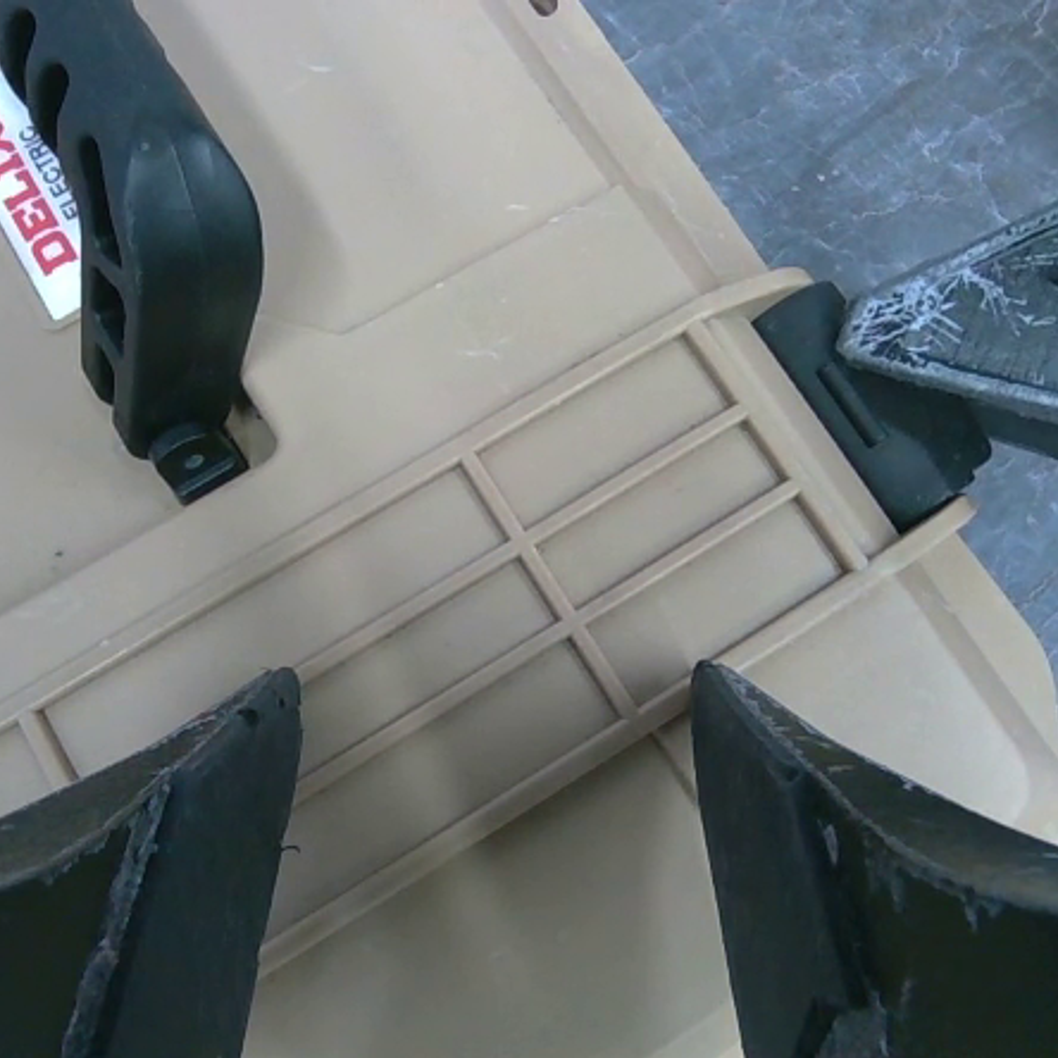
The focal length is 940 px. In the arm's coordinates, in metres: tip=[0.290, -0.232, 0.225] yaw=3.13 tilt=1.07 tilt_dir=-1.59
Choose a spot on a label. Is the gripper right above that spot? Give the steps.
Label: at (17, 172)
Spot straight below the gripper: (492, 699)
Error right in the picture ~ -0.098 m
Error up in the picture ~ 0.110 m
Picture right, in the arm's axes = (cos(yaw), sin(yaw)) = (cos(3.13), sin(3.13)) = (-1.000, 0.012)
Picture up, in the arm's axes = (-sin(yaw), cos(yaw)) = (-0.012, -1.000)
Move = error right * picture right + error up * picture up = -0.098 * (-1.000, 0.012) + 0.110 * (-0.012, -1.000) = (0.097, -0.111) m
Target = tip + move = (0.290, -0.232) + (0.097, -0.111) = (0.387, -0.343) m
Distance to move = sqrt(0.097**2 + (-0.111)**2) = 0.147 m
Lined up (within 0.02 m)? 0.147 >= 0.02, so no
